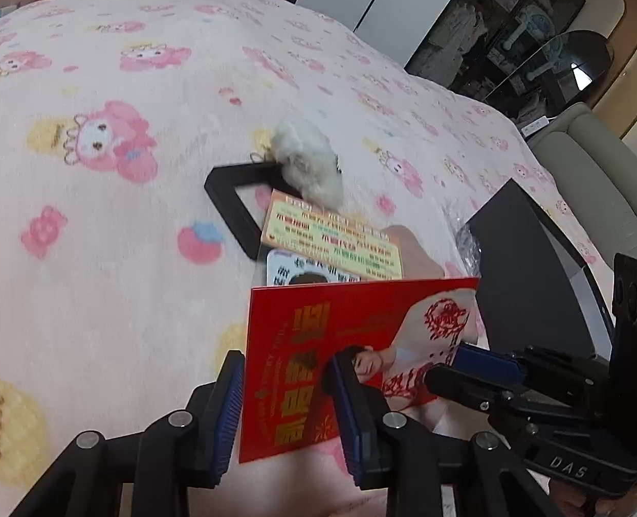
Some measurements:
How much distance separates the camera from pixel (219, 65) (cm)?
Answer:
About 28.7 centimeters.
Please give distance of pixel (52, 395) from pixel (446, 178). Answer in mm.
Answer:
About 542 millimeters, straight-line.
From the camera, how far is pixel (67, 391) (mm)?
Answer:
Pixel (67, 391) sits about 87 millimeters away.
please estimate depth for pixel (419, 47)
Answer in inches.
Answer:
Roughly 62.6 inches from the viewpoint.
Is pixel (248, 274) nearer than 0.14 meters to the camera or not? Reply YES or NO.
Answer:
NO
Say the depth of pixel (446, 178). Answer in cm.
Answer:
Around 47.9 centimeters.
